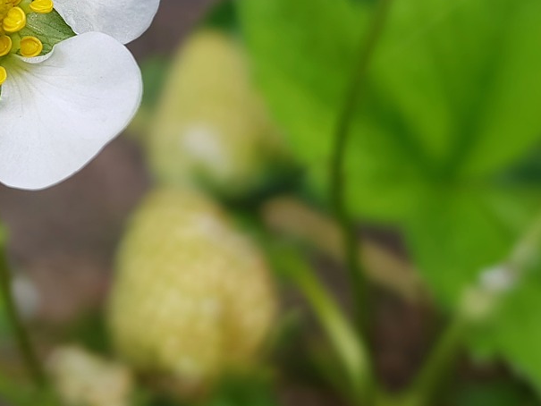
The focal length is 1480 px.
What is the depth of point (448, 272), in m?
0.127
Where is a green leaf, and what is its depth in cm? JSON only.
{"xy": [495, 17], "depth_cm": 12.8}
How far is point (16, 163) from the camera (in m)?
0.087
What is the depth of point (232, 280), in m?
0.126
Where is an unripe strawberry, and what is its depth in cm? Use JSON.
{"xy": [189, 292], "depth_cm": 12.4}
